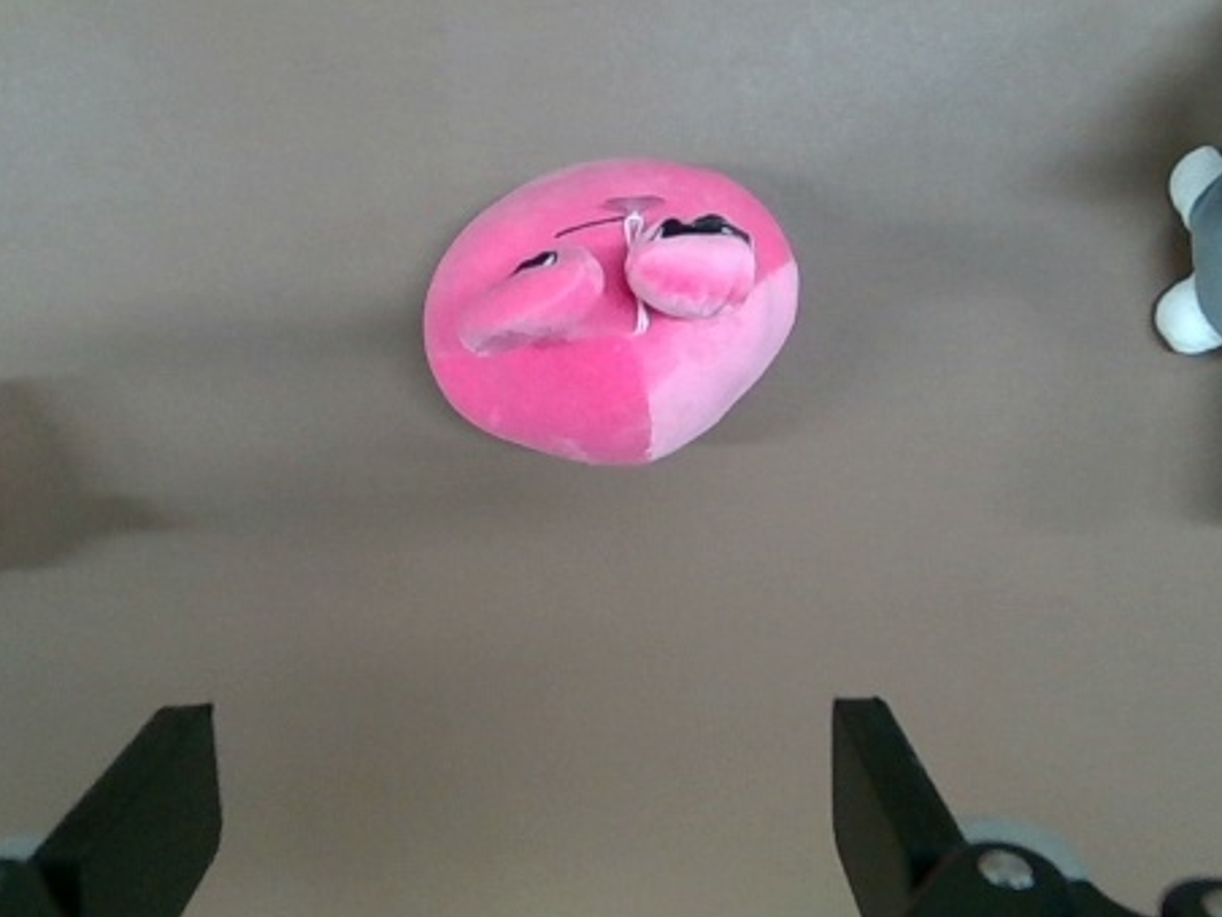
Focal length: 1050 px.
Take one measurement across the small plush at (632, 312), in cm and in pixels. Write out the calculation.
Actual span ~ 18.5 cm
Endpoints: (425, 312), (793, 312)
Span in pixels = 793 - 425 = 368 px
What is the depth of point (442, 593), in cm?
64.1
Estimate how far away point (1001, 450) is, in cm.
60.2
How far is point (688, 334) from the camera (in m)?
0.461
